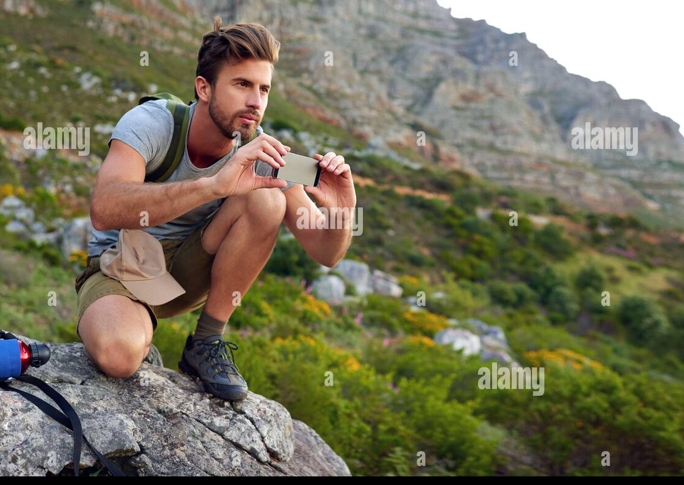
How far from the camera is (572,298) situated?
16286mm

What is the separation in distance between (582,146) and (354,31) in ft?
116

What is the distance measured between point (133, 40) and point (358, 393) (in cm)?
3406

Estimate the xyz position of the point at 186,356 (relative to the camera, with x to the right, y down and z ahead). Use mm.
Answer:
(-764, 558, 2508)

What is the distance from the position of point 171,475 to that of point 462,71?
254 feet

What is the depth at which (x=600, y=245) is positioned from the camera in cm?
2371

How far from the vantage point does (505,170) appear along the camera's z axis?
56.3 m

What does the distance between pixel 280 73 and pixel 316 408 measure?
50016 mm

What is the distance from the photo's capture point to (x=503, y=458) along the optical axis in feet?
14.1

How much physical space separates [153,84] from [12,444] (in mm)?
26571

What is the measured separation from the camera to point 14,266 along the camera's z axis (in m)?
5.60

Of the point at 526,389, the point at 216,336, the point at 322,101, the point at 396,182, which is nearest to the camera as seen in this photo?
the point at 216,336

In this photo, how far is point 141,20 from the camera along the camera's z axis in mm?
36715

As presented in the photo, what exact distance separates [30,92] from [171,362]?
20110 millimetres

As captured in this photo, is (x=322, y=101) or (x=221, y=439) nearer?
(x=221, y=439)

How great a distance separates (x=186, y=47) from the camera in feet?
123

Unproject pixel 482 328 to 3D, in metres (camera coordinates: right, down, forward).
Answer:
(2.73, 1.69, 10.08)

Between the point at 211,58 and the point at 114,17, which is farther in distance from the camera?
the point at 114,17

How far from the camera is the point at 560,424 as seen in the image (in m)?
4.77

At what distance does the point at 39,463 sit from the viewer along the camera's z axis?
64.9 inches

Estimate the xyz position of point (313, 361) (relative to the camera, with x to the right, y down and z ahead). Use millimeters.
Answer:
(-246, 1019, 4391)

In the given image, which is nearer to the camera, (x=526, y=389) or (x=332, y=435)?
(x=332, y=435)
